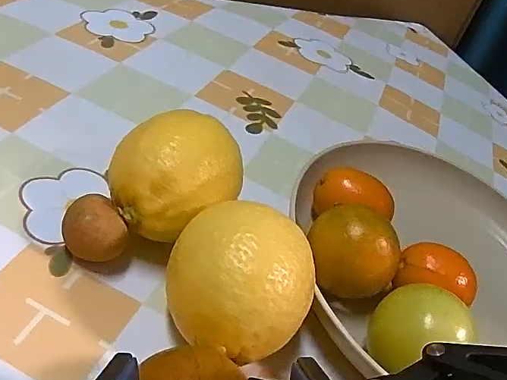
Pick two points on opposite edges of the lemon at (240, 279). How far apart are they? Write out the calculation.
Actual size ≈ 5.5 cm
Endpoints: (171, 251), (309, 307)
Size in pixels = √((309 - 171)² + (307 - 251)²) = 149 px
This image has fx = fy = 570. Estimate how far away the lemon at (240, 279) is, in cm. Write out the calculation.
Depth = focal length × actual size / size in pixels = 570 × 5.5 / 149 = 21.0 cm
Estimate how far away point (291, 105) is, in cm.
38.6
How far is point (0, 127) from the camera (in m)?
0.281
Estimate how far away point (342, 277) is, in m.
0.236
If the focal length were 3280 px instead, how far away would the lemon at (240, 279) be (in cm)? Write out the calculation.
Depth = focal length × actual size / size in pixels = 3280 × 5.5 / 149 = 121.1 cm
